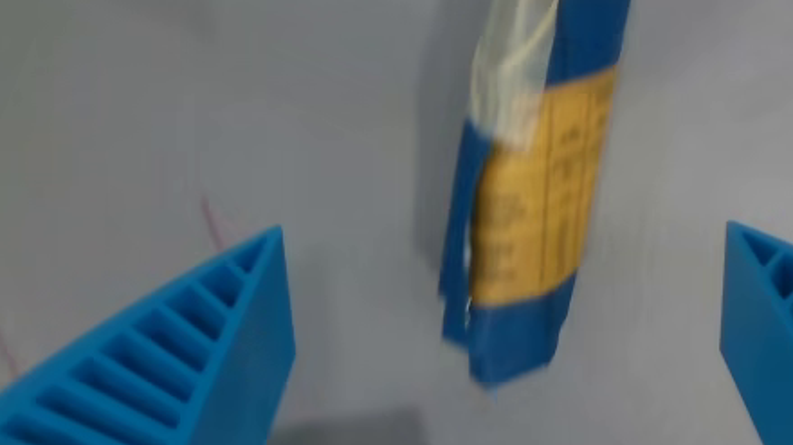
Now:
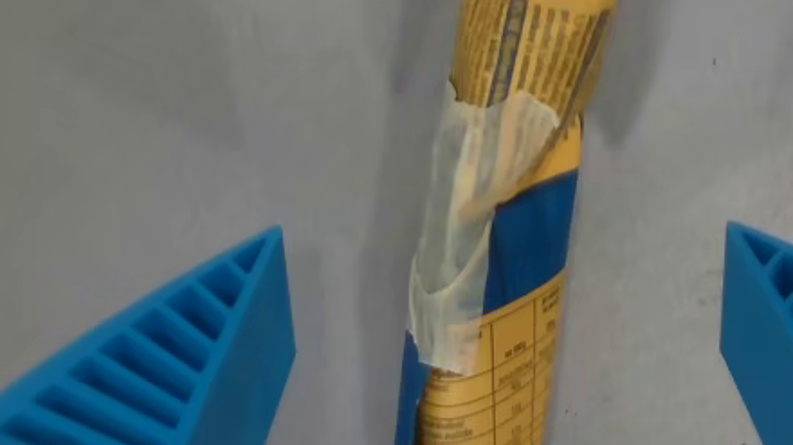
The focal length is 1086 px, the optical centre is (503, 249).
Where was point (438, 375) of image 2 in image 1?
[499, 150]
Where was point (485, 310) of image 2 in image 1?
[547, 86]
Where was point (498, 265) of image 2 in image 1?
[561, 43]
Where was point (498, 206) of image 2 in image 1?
out of view
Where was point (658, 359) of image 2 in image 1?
[695, 173]
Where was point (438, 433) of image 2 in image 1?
[495, 208]
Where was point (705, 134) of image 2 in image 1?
out of view
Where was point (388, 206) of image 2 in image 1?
[447, 4]
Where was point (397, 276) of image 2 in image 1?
[451, 77]
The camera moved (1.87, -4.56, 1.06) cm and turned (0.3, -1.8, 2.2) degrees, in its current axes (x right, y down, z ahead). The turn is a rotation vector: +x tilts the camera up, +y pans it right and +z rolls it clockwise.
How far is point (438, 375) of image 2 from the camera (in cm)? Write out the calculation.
Same point in image 1: (499, 150)
Lens distortion: small
With the camera's turn undone = (499, 150) rotated by (-0.3, 1.8, -2.2) degrees = (529, 155)
Parallax in y = 155 - 375 = -220 px
Pixels from centre = 155 - 249 = -94 px
Depth = (focal length * move down - pixels from centre * move ahead) / parallax = (1086 * (-4.56) - (-94) * 1.06) / (-220) = (-4952.16 - (-99.64)) / (-220) = -4852.52 / (-220) = 22.1 cm
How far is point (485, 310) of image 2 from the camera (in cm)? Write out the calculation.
Same point in image 1: (547, 86)
Lens distortion: small
With the camera's turn undone = (547, 86) rotated by (-0.3, 1.8, -2.2) degrees = (575, 89)
Parallax in y = 89 - 310 = -221 px
Pixels from centre = 89 - 249 = -160 px
Depth = (focal length * move down - pixels from centre * move ahead) / parallax = (1086 * (-4.56) - (-160) * 1.06) / (-221) = (-4952.16 - (-169.6)) / (-221) = -4782.56 / (-221) = 21.6 cm
